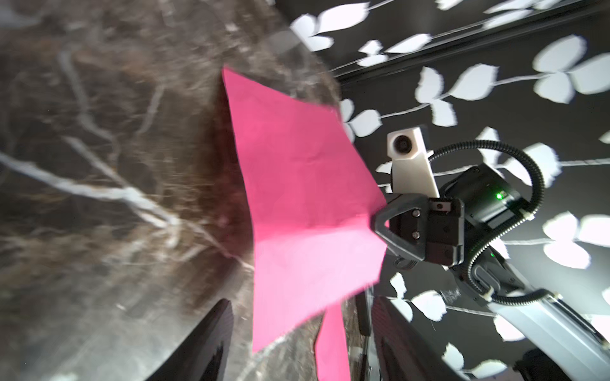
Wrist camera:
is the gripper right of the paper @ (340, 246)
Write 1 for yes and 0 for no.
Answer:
0
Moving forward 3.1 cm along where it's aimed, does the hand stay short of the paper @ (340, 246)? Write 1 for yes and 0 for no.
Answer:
1
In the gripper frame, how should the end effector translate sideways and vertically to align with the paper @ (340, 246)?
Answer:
right 3.3 cm; down 3.2 cm
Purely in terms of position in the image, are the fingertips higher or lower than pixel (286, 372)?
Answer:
higher
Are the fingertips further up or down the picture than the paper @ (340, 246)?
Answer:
down
